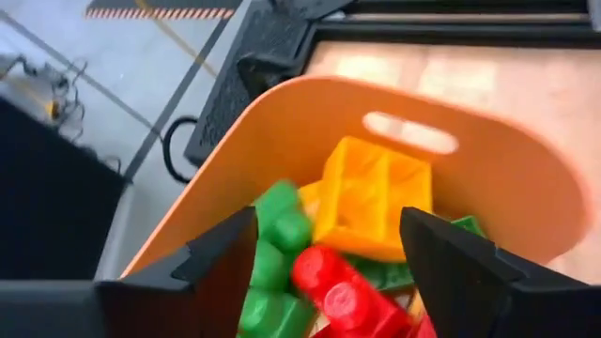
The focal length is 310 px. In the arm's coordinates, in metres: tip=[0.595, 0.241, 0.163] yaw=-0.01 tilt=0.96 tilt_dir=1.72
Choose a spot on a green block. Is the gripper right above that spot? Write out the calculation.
Green block: at (281, 221)
Spot straight below the gripper: (351, 278)
Offset right in the image ≈ -0.040 m
Offset up in the image ≈ 0.038 m
Image right, in the arm's axes = (cos(yaw), sin(yaw)) = (cos(-0.01), sin(-0.01)) = (1.000, -0.010)
Image up, in the arm's axes = (-sin(yaw), cos(yaw)) = (0.010, 1.000)
Move = offset right · image right + offset up · image up = -0.040 · (1.000, -0.010) + 0.038 · (0.010, 1.000) = (-0.040, 0.038) m
Goal = tip + move = (0.595, 0.241) + (-0.040, 0.038) = (0.555, 0.279) m
Length of the move = √((-0.040)² + 0.038²) = 0.055 m
Lined up (within 0.02 m)? 0.055 ≥ 0.02, so no
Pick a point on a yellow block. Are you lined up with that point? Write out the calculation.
Yellow block: at (377, 196)
Spot straight below the gripper: (351, 278)
Offset right in the image ≈ 0.021 m
Offset up in the image ≈ 0.048 m
Image right, in the arm's axes = (cos(yaw), sin(yaw)) = (cos(-0.01), sin(-0.01)) = (1.000, -0.010)
Image up, in the arm's axes = (-sin(yaw), cos(yaw)) = (0.010, 1.000)
Move = offset right · image right + offset up · image up = 0.021 · (1.000, -0.010) + 0.048 · (0.010, 1.000) = (0.021, 0.048) m
Goal = tip + move = (0.595, 0.241) + (0.021, 0.048) = (0.616, 0.289) m
Length of the move = √(0.021² + 0.048²) = 0.052 m
Lined up (within 0.02 m)? 0.052 ≥ 0.02, so no
